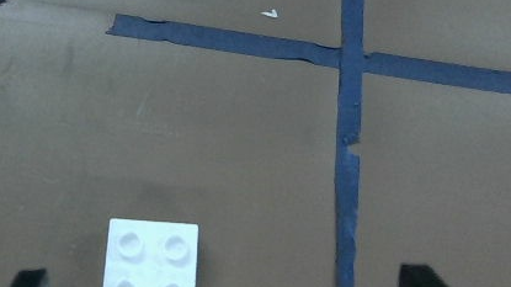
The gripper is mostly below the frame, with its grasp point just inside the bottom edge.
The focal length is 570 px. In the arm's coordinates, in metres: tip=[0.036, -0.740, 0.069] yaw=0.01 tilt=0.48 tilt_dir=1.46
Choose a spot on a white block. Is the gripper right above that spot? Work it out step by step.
White block: pixel (153, 254)
Where the gripper would land: (202, 285)
Error right in the picture ≈ -0.019 m
Error up in the picture ≈ 0.010 m
Picture right, in the arm's axes = (cos(yaw), sin(yaw)) = (cos(0.01), sin(0.01)) = (1.000, 0.010)
Picture up, in the arm's axes = (-sin(yaw), cos(yaw)) = (-0.010, 1.000)
Move = error right × picture right + error up × picture up = -0.019 × (1.000, 0.010) + 0.010 × (-0.010, 1.000) = (-0.019, 0.010) m
Goal = tip + move = (0.036, -0.740) + (-0.019, 0.010) = (0.017, -0.730) m
Length of the move = √((-0.019)² + 0.010²) = 0.021 m
Lined up (within 0.02 m)? 0.021 ≥ 0.02, so no
